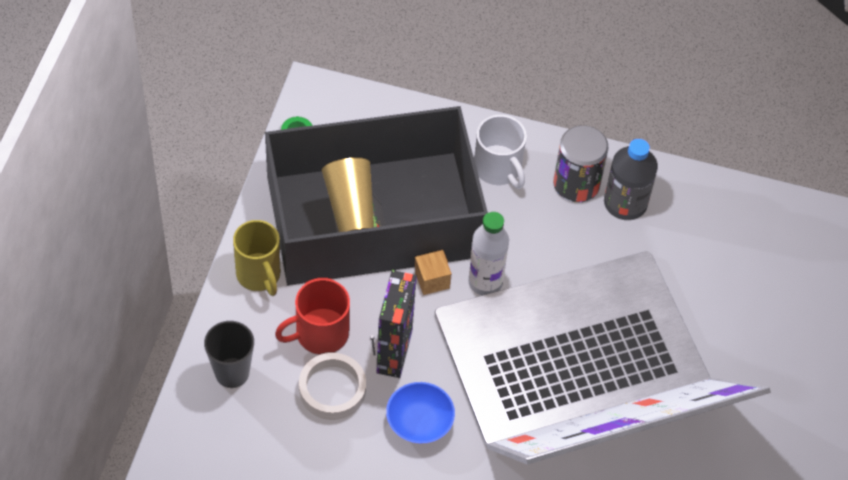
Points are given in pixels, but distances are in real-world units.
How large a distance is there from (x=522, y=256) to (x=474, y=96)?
1.344 m

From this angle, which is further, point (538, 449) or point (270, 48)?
point (270, 48)

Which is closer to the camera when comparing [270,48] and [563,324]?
[563,324]

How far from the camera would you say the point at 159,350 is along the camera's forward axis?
12.022 feet

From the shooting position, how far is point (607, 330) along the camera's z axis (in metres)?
2.668

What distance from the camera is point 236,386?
8.534 feet

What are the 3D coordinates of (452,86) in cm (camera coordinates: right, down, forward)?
(6.4, -34.5, 405.7)

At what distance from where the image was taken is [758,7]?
4.220 meters

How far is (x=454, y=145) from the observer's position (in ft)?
9.257

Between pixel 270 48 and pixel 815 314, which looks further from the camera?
pixel 270 48

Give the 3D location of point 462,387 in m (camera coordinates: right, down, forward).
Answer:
(0.056, 0.214, 2.619)

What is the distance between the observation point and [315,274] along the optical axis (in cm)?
268.9

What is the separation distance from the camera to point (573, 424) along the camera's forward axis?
2527 mm

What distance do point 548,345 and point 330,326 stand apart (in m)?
0.327

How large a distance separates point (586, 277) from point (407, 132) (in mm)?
352

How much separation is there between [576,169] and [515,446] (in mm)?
479

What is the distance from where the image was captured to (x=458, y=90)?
405.2 cm
